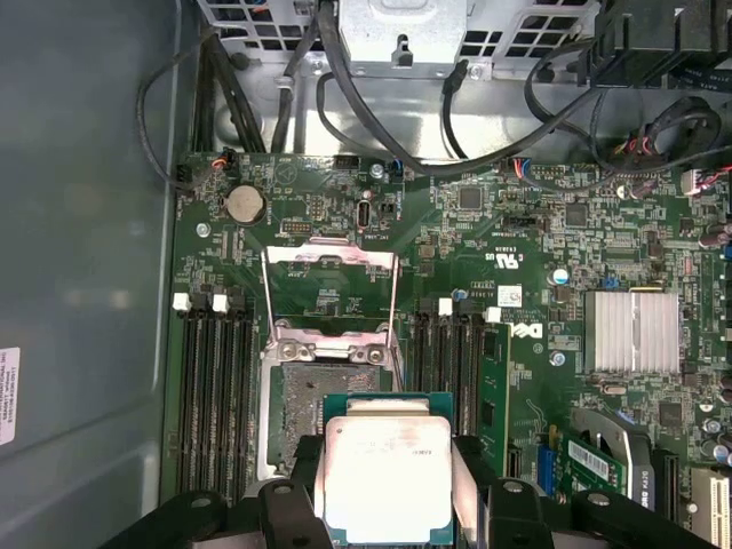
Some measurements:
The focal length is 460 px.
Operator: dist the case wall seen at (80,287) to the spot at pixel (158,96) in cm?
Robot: 11.1
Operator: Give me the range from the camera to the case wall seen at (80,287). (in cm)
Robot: 17.5
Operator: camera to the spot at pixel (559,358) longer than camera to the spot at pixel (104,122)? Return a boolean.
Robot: true
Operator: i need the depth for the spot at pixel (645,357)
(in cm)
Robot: 23.2
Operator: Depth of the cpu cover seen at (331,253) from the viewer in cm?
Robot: 24.5
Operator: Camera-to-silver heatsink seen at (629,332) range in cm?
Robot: 23.1
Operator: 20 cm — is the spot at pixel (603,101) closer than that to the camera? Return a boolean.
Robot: false
